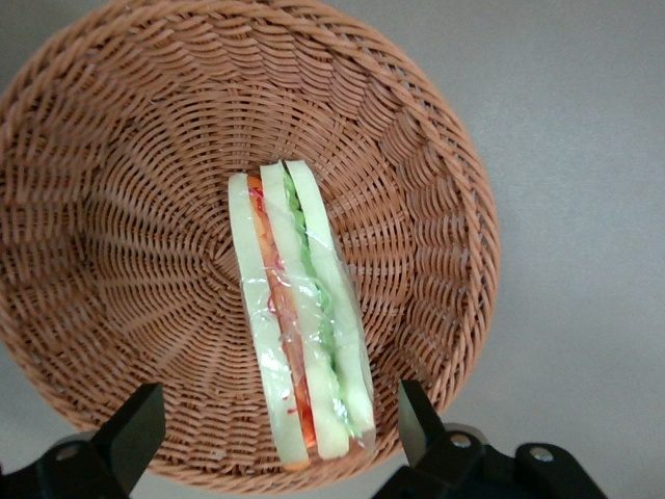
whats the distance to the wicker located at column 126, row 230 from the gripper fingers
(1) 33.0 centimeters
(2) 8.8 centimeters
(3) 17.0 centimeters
(3)
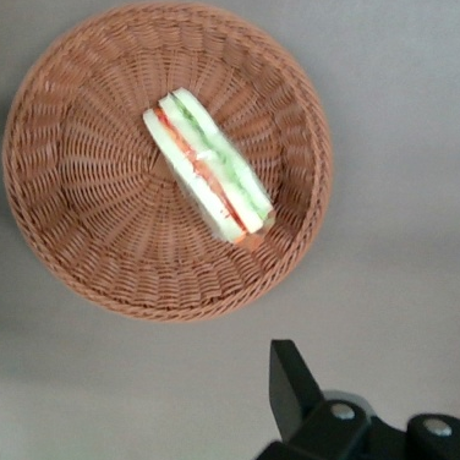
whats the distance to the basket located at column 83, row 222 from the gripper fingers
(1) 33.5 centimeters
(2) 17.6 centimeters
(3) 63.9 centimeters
(1)
